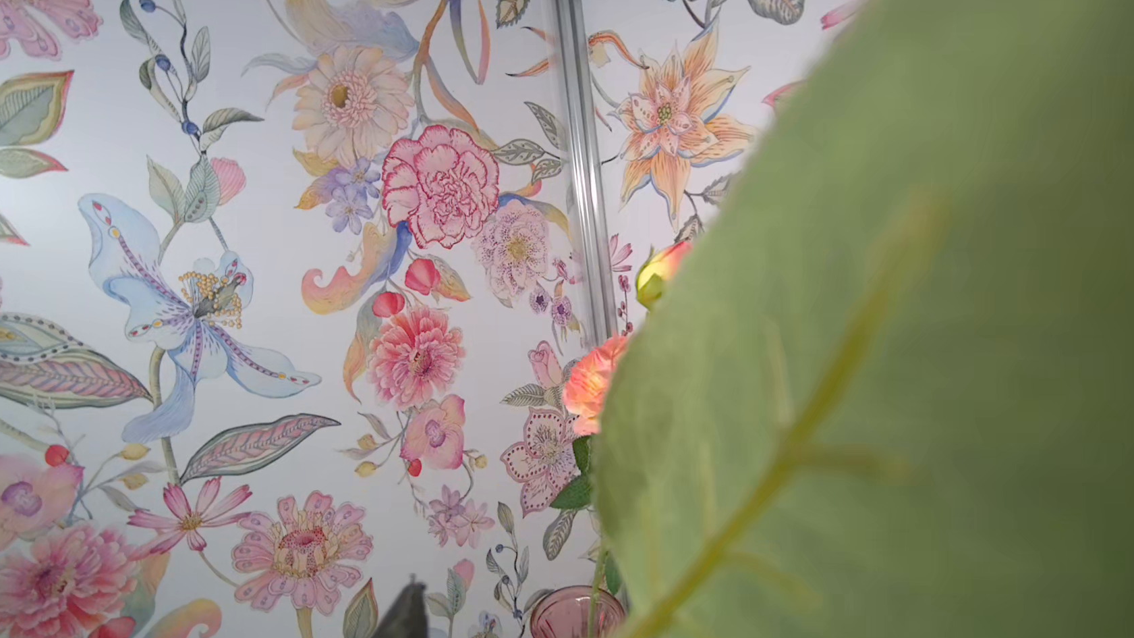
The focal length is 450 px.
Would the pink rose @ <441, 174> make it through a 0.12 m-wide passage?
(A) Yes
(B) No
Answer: (B)
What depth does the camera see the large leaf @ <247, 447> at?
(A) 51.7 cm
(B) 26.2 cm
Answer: (A)
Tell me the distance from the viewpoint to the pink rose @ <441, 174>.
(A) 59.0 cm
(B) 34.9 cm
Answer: (A)
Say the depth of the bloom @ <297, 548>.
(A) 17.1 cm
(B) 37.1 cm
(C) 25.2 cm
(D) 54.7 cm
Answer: (D)
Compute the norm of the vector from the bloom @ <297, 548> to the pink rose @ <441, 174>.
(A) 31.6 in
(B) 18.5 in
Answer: (B)
